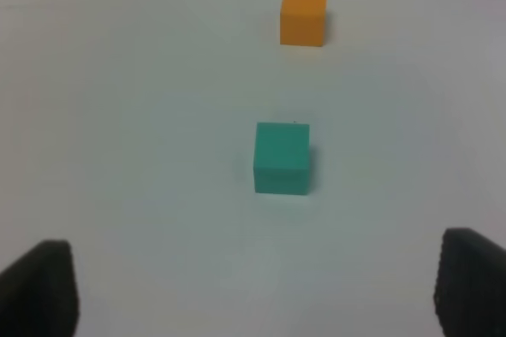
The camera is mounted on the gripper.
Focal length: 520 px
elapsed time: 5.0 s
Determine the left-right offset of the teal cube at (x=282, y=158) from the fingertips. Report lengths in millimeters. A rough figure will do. 42 mm to the right.
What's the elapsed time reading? 5.0 s
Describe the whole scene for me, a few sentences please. A teal block sits near the middle of a plain, pale surface, with an orange block beyond it at the top edge of the frame. Two dark, blurry gripper fingers show at the lower left and lower right corners.
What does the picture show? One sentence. It's a gripper's view of a teal block and an orange block on a plain, light-coloured surface.
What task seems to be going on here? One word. Grasping
